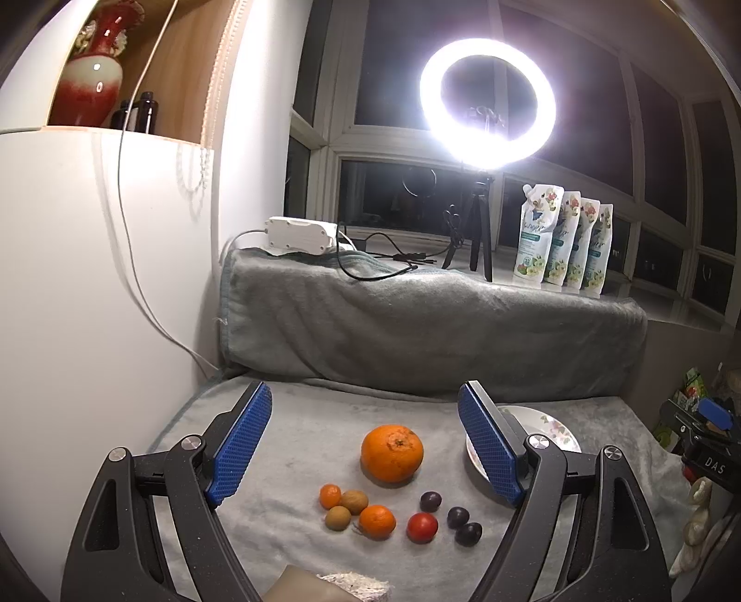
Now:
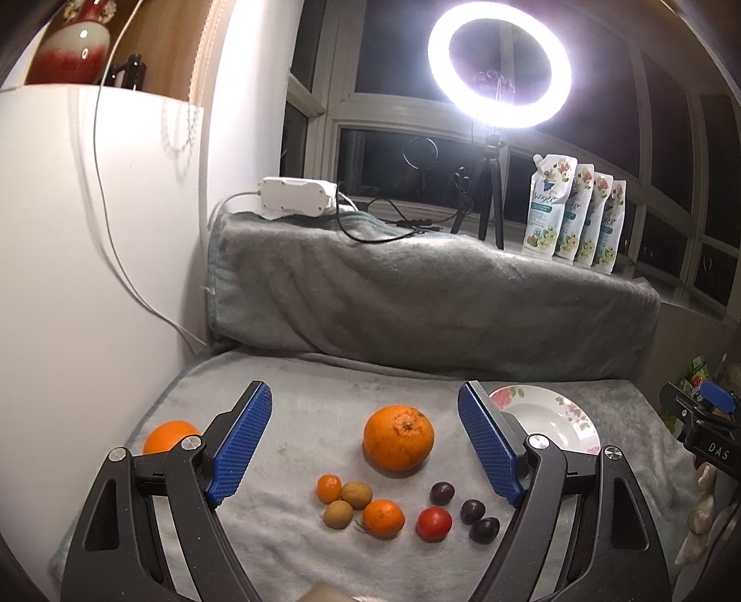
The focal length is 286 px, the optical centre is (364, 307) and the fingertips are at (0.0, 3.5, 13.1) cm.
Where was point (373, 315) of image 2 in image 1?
[371, 345]
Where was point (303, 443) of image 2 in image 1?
[308, 458]
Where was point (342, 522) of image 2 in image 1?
[341, 524]
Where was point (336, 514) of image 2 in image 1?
[336, 517]
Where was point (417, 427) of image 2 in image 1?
[408, 444]
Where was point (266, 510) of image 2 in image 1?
[275, 514]
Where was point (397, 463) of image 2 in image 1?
[390, 474]
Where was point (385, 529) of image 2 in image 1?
[378, 531]
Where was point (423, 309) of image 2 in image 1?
[416, 338]
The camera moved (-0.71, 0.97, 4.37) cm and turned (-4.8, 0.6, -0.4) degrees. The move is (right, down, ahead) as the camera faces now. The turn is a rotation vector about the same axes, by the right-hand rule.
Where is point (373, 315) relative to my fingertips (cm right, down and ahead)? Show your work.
In image 1: (371, 345)
Lens distortion: small
Without the rotation = (371, 345) rotated by (4.8, -0.6, 0.4) degrees = (368, 321)
Parallax in y = 321 − 315 = 6 px, too small to triangulate
Depth by eye ≈ 38.6 cm
Right of the camera = (x − centre x) × depth / focal length = (373 − 364) × 38.6 / 286 = 1.2 cm
Down from the camera = (y − centre y) × depth / focal length = (315 − 307) × 38.6 / 286 = 1.1 cm
From the fingertips = (right, down, depth) − fingertips = (1.2, 1.1, 38.6) − (0.0, 3.5, 13.1) = (1.2, -2.4, 25.5) cm
Between the fingers? no
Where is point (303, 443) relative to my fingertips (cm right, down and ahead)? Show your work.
In image 1: (308, 458)
Lens distortion: too large to triangulate
Depth by eye ≈ 28.5 cm
Right of the camera ≈ -6.8 cm
Down from the camera ≈ 15.0 cm
From the fingertips = (right, down, depth) − fingertips = (-6.8, 15.0, 28.5) − (0.0, 3.5, 13.1) = (-6.8, 11.5, 15.4) cm
Between the fingers? no
